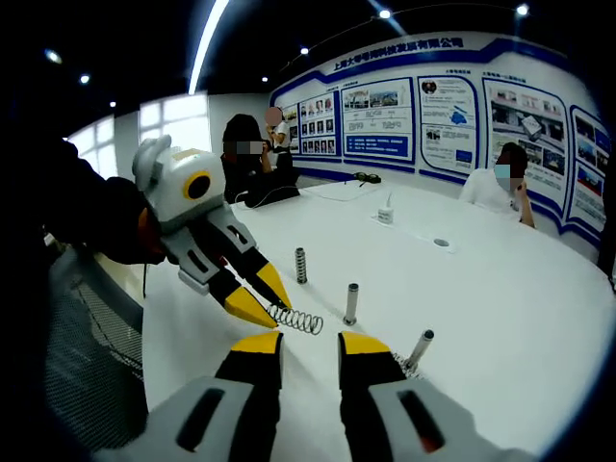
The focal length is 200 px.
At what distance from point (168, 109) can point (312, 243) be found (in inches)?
194.72

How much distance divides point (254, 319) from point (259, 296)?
13.8 cm

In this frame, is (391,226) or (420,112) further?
(420,112)

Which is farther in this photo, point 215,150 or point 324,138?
point 215,150

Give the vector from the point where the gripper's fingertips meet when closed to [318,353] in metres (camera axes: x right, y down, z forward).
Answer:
(0.003, 0.064, 0.070)

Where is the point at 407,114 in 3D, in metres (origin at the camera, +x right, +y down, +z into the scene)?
(1.088, -1.402, 1.792)

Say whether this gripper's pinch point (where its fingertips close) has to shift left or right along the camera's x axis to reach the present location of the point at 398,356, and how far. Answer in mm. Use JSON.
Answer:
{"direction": "right", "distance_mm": 92}

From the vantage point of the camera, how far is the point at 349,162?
2821 millimetres

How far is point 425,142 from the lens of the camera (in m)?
1.769

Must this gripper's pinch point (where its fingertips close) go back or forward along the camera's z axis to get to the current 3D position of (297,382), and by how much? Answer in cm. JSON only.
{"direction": "forward", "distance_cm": 3.7}

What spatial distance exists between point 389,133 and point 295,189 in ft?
6.425

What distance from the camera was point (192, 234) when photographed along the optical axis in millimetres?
174

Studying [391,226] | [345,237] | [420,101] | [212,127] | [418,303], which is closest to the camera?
[418,303]

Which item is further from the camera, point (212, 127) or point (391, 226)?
point (212, 127)

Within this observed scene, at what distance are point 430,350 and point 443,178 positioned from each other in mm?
2164

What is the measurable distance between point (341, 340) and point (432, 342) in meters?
0.167

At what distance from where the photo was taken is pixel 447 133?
1.516 m

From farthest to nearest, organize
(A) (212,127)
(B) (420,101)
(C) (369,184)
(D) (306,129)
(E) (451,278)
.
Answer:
(A) (212,127)
(D) (306,129)
(B) (420,101)
(C) (369,184)
(E) (451,278)

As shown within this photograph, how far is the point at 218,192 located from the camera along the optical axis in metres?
0.178

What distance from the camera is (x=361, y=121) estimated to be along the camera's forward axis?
2.365m

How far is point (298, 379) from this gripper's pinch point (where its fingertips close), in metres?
0.090

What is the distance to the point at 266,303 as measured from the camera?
0.271m

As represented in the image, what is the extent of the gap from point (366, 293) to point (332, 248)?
14.5cm

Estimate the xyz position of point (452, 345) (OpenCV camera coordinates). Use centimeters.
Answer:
(17.0, 12.9, 17.5)

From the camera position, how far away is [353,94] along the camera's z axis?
2272 millimetres

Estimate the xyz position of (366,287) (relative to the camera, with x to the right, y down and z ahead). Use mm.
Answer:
(84, 75, 295)

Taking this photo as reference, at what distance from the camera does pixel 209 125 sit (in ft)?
12.069
